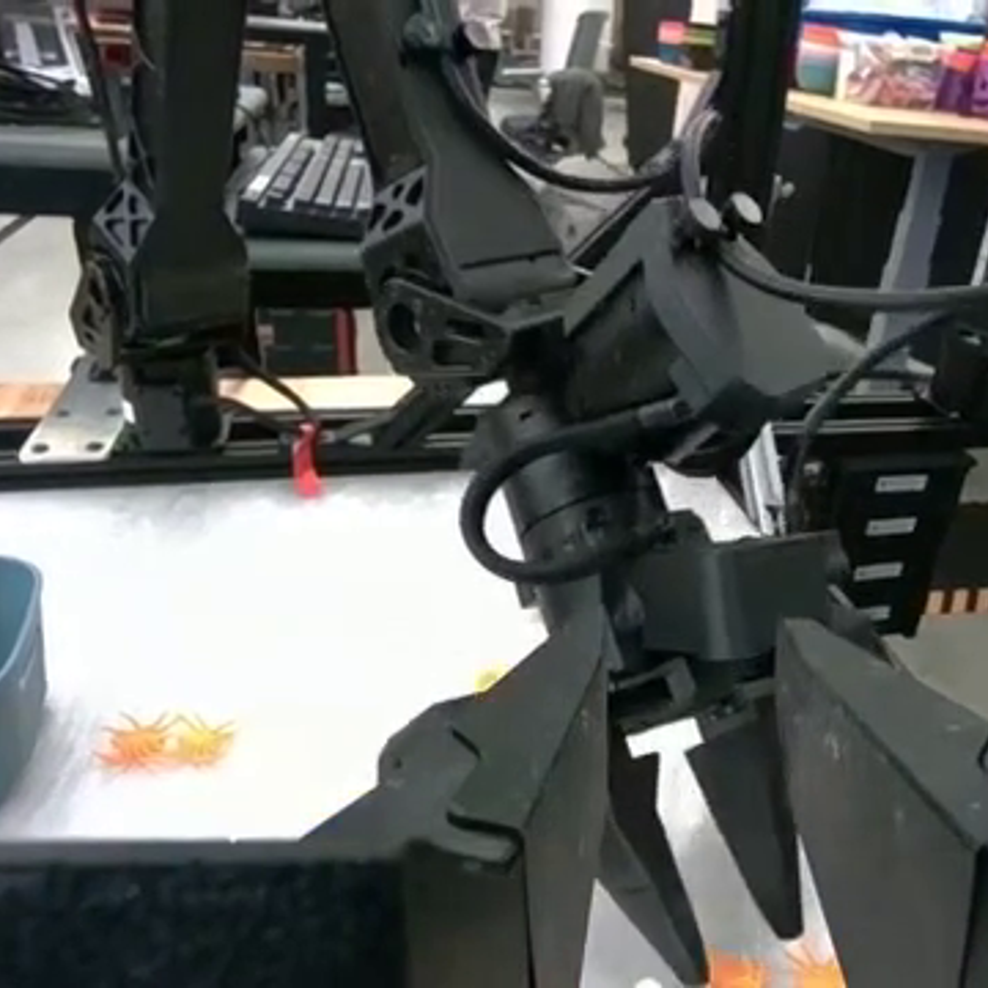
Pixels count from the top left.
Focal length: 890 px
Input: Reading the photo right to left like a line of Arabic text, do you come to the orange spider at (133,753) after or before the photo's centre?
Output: after
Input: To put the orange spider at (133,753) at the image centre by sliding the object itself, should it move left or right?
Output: right
